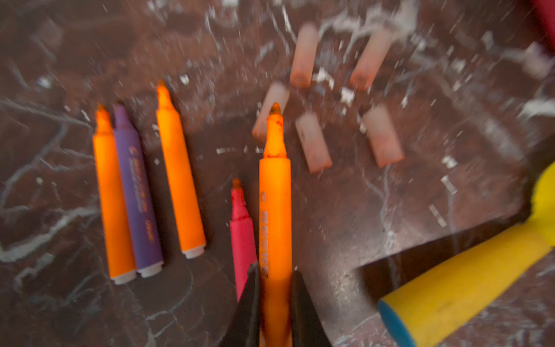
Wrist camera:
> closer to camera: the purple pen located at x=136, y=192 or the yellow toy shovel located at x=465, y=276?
the yellow toy shovel
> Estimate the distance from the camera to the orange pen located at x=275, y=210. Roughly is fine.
0.09 m
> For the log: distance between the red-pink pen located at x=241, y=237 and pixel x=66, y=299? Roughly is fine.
0.14 m
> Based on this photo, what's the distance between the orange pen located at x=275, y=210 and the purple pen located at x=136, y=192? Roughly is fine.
0.11 m
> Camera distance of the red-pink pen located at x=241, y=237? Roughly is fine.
0.12 m
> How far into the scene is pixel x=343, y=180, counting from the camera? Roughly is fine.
0.14 m
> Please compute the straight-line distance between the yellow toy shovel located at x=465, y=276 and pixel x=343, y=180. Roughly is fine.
0.08 m
